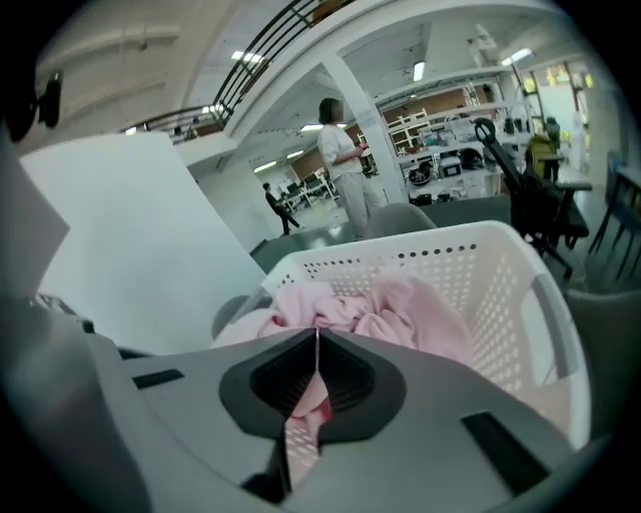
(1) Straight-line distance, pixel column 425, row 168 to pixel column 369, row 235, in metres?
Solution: Close to 1.989 metres.
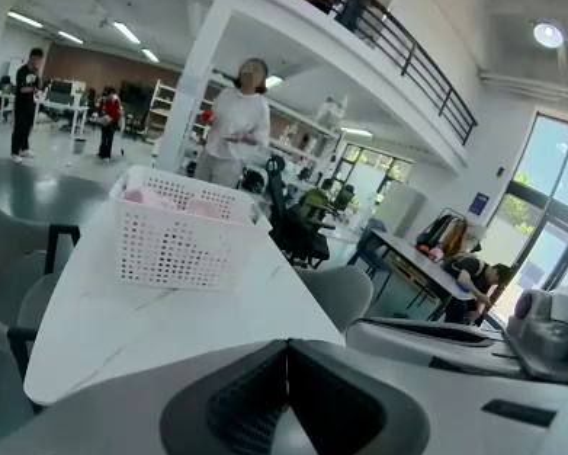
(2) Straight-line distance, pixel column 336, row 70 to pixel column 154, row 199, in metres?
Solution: Close to 3.121 metres.
